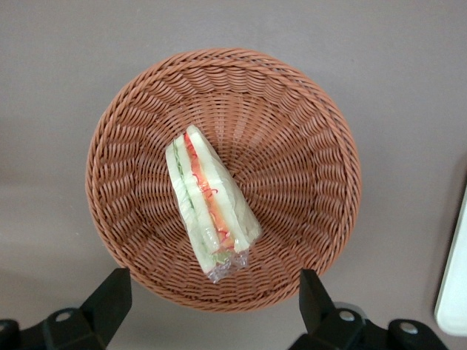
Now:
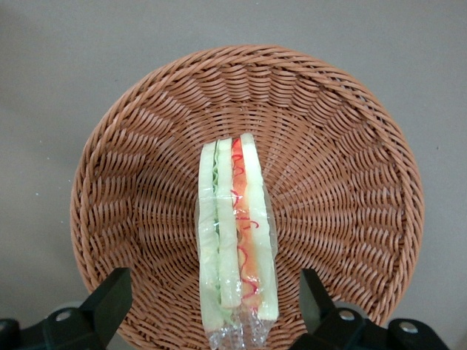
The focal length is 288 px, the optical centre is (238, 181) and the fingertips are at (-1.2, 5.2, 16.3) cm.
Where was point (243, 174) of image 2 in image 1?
[196, 158]
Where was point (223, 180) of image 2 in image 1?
[186, 169]
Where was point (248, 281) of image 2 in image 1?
[220, 231]
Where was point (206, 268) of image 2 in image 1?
[192, 233]
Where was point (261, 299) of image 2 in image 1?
[233, 239]
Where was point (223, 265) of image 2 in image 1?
[202, 227]
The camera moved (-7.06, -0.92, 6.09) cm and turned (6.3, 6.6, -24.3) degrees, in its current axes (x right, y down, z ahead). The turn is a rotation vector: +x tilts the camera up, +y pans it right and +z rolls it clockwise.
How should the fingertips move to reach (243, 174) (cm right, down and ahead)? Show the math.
In image 1: (196, 158)
Lens distortion: small
With the camera's turn undone = (196, 158) rotated by (-6.3, -6.6, 24.3) degrees = (170, 166)
Shift in x = 170 - 243 = -73 px
Pixels from centre = 170 - 238 = -68 px
Depth = (focal length · move right - pixels from centre · move ahead) / shift = (288 · (-7.06) - (-68) · 6.09) / (-73) = (-2033.28 - (-414.12)) / (-73) = -1619.16 / (-73) = 22.2 cm
Right of the camera = (x - centre x) · depth / focal length = (243 - 238) · 22.2 / 288 = 0.4 cm
Down from the camera = (y - centre y) · depth / focal length = (174 - 181) · 22.2 / 288 = -0.5 cm
From the fingertips = (right, down, depth) - fingertips = (0.4, -0.5, 22.2) - (-1.2, 5.2, 16.3) = (1.6, -5.7, 5.9) cm
Would closing now pinch that exact spot? no
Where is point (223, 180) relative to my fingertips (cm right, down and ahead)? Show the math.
In image 1: (186, 169)
Lens distortion: small
With the camera's turn undone = (186, 169) rotated by (-6.3, -6.6, 24.3) degrees = (155, 172)
Shift in x = 155 - 223 = -68 px
Pixels from centre = 155 - 238 = -83 px
Depth = (focal length · move right - pixels from centre · move ahead) / shift = (288 · (-7.06) - (-83) · 6.09) / (-68) = (-2033.28 - (-505.47)) / (-68) = -1527.81 / (-68) = 22.5 cm
Right of the camera = (x - centre x) · depth / focal length = (223 - 238) · 22.5 / 288 = -1.2 cm
Down from the camera = (y - centre y) · depth / focal length = (180 - 181) · 22.5 / 288 = -0.1 cm
From the fingertips = (right, down, depth) - fingertips = (-1.2, -0.1, 22.5) - (-1.2, 5.2, 16.3) = (0.0, -5.3, 6.2) cm
Would closing now pinch that exact spot? no
